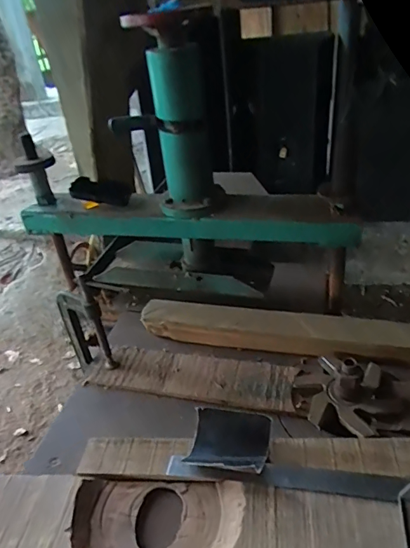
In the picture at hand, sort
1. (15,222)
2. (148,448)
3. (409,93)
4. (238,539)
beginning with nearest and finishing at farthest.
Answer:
(238,539)
(148,448)
(409,93)
(15,222)

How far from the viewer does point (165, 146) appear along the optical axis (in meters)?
0.697

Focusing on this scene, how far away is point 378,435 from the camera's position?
0.571 meters

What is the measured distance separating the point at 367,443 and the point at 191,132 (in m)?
0.519

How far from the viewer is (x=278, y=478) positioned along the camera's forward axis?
1.715 ft

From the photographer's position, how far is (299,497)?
19.75 inches

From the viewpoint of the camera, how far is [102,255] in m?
0.973

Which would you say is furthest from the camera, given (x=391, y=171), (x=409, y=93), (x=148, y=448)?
(x=391, y=171)

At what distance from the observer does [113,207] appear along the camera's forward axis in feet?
2.558

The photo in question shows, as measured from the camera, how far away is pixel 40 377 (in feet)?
5.971

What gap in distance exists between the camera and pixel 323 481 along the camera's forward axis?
20.28 inches

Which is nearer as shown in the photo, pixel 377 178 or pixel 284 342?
pixel 284 342

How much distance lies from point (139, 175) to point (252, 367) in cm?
232.9

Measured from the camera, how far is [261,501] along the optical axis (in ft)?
1.651

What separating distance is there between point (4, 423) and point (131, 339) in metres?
1.102

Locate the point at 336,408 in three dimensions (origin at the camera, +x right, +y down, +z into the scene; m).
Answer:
(0.185, 0.189, 0.611)

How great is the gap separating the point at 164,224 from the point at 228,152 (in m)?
1.412

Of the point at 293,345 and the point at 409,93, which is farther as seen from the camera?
the point at 409,93

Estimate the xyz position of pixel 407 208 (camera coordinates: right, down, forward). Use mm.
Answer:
(904, -293, 1934)

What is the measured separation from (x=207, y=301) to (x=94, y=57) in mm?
492

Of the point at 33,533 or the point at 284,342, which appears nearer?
the point at 33,533

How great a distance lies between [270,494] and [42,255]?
83.59 inches

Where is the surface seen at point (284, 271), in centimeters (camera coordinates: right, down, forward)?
(15.9, -0.4, 86.8)
